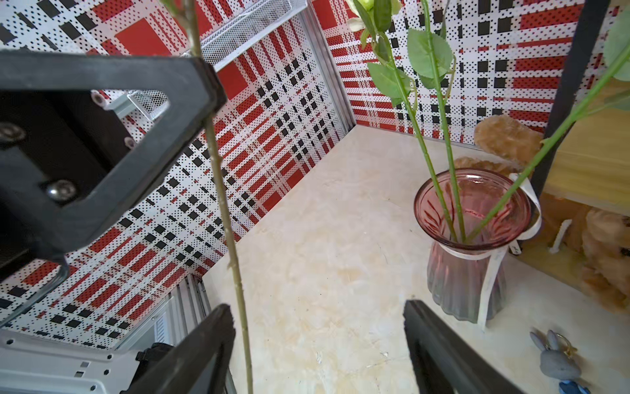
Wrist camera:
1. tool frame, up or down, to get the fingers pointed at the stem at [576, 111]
up
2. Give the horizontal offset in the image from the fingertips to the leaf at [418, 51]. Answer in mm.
105 to the right
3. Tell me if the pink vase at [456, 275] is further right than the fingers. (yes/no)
yes
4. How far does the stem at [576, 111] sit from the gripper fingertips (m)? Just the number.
0.232
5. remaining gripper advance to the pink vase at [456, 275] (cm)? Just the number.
14.3
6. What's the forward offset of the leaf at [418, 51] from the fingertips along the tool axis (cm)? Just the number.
20.8
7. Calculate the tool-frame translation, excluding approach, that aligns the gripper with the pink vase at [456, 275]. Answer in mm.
172 to the right and 120 down
